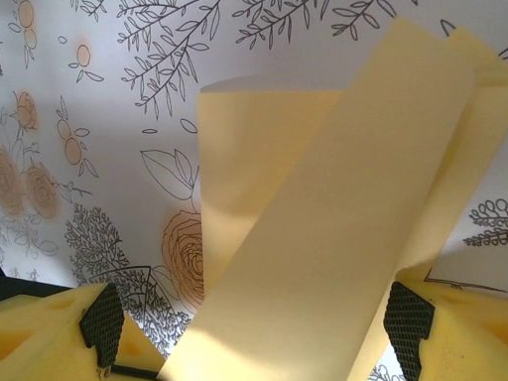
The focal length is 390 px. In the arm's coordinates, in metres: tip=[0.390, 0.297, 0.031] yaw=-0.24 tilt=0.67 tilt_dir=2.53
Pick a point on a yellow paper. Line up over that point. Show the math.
Yellow paper: pixel (283, 322)
Going straight down, the gripper lands at: (258, 299)
Offset right in the image ≈ 0.008 m
Offset up in the image ≈ -0.001 m
Image right, in the arm's axes = (cos(yaw), sin(yaw)) = (cos(-0.24), sin(-0.24)) = (0.971, -0.238)
Image up, in the arm's axes = (-sin(yaw), cos(yaw)) = (0.238, 0.971)
Move = offset right * image right + offset up * image up = 0.008 * (0.971, -0.238) + (-0.001) * (0.238, 0.971) = (0.008, -0.003) m
Target = tip + move = (0.390, 0.297) + (0.008, -0.003) = (0.398, 0.294) m
Length of the move = sqrt(0.008^2 + (-0.003)^2) = 0.009 m
Already lined up (within 0.02 m)? 0.009 < 0.02, so yes
